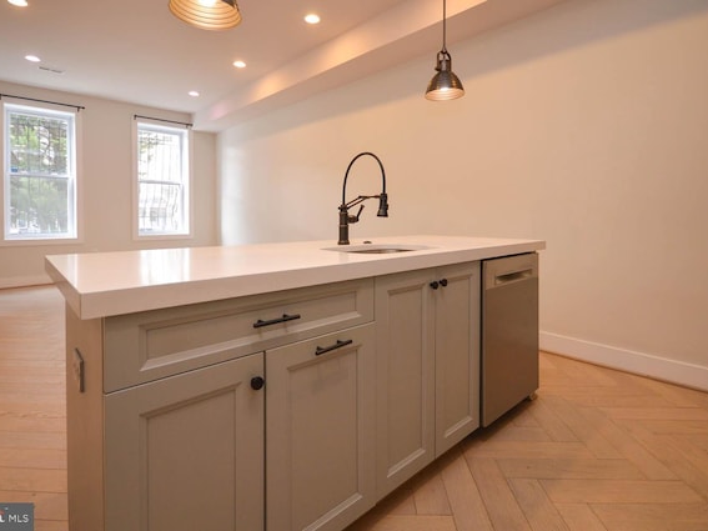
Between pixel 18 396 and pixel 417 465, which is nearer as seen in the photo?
pixel 417 465

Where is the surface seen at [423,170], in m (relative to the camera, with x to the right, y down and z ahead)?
(0.66, -0.90, 4.00)

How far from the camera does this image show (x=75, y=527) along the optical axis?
1128 millimetres

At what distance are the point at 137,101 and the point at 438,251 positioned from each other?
6.54 m

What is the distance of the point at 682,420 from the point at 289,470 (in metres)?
2.12

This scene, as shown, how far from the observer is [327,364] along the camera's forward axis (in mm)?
1167

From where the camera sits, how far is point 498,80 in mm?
3375

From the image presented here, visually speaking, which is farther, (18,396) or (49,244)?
(49,244)

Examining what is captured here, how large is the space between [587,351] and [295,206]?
12.8ft

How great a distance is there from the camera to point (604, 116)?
2841 millimetres

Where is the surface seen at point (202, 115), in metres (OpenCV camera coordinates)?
(-2.48, -2.46, 6.83)

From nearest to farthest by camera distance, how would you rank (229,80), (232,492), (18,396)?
(232,492)
(18,396)
(229,80)

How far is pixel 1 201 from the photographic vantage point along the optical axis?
5493mm

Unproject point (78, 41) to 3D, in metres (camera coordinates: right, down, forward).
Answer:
(-2.86, -2.32, 4.30)

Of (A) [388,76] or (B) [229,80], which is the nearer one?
(A) [388,76]

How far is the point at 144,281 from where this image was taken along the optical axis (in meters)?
0.82

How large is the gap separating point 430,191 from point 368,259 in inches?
112

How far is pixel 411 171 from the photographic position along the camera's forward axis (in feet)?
13.5

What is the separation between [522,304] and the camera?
2.06 m

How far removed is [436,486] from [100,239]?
646cm

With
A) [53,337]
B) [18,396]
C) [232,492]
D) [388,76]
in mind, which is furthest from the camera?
[388,76]

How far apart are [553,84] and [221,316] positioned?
10.2 ft

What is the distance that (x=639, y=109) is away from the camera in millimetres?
2692
